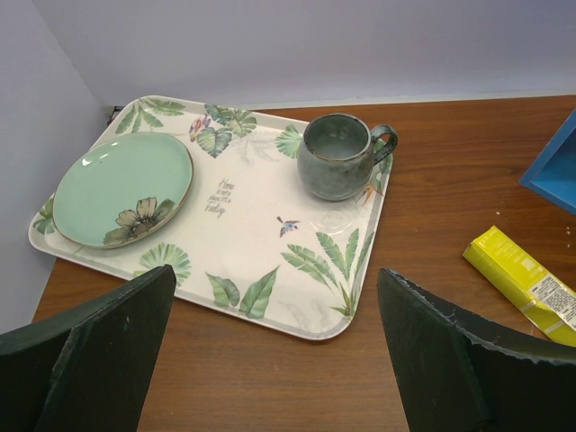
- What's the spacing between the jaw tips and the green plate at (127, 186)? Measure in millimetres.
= 421
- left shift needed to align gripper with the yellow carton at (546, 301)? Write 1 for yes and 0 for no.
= 0
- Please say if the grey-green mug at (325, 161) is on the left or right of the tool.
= right
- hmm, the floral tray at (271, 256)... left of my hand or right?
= left
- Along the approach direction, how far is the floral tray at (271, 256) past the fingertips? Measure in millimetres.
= 174
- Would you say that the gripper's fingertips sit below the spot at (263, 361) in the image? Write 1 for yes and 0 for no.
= 0
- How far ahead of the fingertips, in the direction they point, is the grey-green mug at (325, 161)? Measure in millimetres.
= 233
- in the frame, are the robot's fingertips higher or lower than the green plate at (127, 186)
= lower
